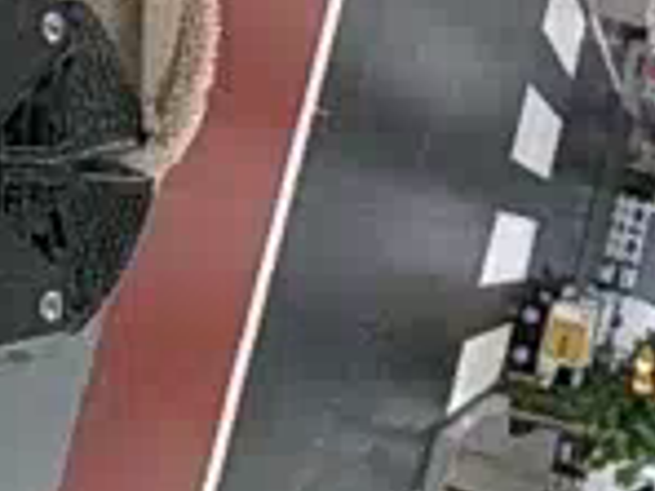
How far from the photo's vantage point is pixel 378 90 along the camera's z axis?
385.2 cm

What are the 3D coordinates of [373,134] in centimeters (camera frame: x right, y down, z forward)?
(19.7, -45.2, 391.6)

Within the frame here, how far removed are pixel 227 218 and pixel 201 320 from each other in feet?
1.022

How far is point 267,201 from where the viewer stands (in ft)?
10.358

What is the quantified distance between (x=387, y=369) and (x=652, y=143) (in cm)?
1134.6

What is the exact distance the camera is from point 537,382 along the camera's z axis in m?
8.890

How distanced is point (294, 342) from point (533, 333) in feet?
18.879

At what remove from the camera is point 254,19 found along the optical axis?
2735 millimetres

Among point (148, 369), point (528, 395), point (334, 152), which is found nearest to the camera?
point (148, 369)

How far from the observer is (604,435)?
8.682 meters

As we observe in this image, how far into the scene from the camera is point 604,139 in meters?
12.276

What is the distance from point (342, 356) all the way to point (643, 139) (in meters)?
12.080

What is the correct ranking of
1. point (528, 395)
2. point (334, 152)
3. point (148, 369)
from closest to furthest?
point (148, 369) → point (334, 152) → point (528, 395)

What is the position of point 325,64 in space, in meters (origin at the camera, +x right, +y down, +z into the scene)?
(-0.001, -0.621, 3.283)

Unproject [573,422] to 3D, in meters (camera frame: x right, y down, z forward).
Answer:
(2.234, 1.604, 8.641)

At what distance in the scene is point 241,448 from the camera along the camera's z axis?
3.508m

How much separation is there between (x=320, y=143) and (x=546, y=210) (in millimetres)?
5960

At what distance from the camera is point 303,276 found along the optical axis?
143.40 inches

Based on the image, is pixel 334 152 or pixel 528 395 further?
pixel 528 395

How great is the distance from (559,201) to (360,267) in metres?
6.072

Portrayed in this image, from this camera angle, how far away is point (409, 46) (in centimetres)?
406.0

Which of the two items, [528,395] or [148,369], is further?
[528,395]
